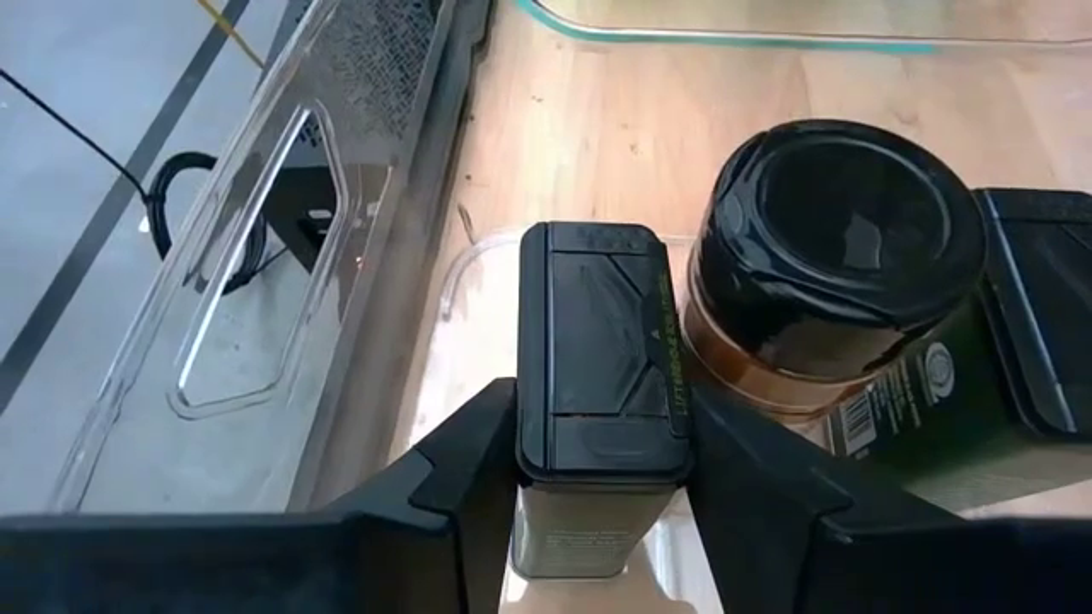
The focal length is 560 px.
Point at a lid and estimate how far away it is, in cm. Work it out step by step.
Position in the image: (604, 394)
Endpoints: (519, 354), (679, 354)
Span in the image = 679 − 519 = 160 px
True span ≈ 2.8 cm
Distance from the camera = focal length × true span ÷ span in the image = 560 × 2.8 ÷ 160 = 9.8 cm
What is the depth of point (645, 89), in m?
0.261
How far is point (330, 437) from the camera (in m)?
0.158
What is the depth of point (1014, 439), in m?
0.100
